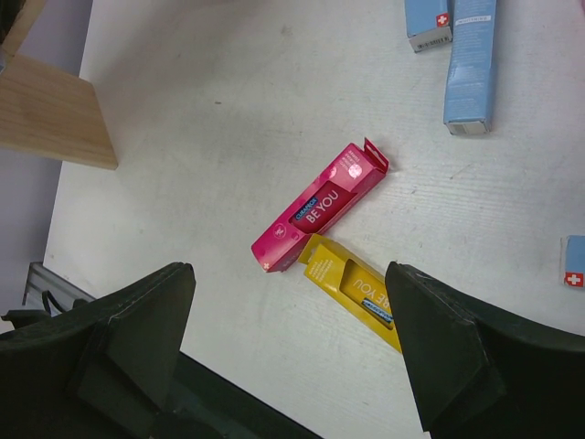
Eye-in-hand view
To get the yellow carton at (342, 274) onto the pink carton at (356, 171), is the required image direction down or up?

up

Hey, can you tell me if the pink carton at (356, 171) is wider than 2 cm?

yes

